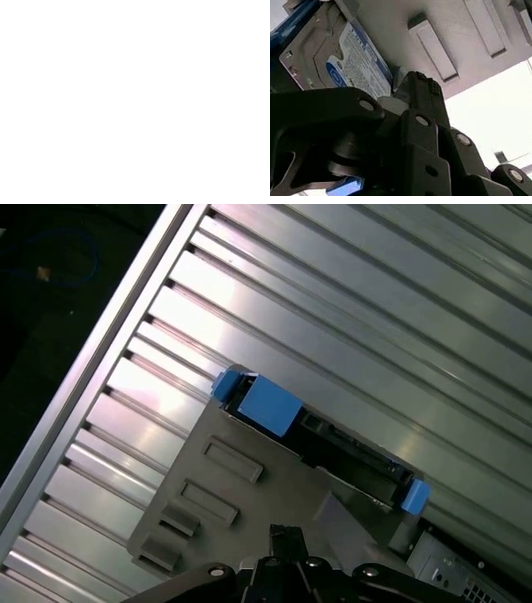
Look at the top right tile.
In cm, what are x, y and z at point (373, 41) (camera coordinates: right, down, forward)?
(-2.3, -4.5, 30.4)

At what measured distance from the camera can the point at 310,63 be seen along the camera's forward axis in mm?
177

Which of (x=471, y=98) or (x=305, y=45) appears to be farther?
(x=471, y=98)

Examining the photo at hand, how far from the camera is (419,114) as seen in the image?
124mm

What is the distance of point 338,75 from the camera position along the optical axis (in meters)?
0.201

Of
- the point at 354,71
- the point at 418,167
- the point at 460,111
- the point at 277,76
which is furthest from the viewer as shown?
the point at 460,111

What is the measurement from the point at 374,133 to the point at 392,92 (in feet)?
0.581

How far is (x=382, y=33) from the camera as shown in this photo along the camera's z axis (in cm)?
30.1

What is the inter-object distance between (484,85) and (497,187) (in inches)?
9.36

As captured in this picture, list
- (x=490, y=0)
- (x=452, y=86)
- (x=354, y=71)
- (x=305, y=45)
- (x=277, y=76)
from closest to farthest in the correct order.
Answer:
(x=277, y=76) < (x=305, y=45) < (x=354, y=71) < (x=490, y=0) < (x=452, y=86)

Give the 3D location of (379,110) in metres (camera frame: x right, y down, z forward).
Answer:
(-0.007, 0.004, 0.114)

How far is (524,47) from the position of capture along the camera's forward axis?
30.5 cm

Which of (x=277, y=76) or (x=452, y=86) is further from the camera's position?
(x=452, y=86)

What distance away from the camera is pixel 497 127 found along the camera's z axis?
1.149ft

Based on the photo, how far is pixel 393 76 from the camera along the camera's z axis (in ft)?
1.015

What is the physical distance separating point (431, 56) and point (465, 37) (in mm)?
31

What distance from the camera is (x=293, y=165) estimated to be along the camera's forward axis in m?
0.102

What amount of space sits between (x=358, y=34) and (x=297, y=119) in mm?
188

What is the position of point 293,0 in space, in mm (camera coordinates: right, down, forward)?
(-74, -67, 257)

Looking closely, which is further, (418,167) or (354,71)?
(354,71)

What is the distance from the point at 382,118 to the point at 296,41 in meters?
0.083

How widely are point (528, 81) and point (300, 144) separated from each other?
270 mm

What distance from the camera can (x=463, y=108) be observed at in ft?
1.118
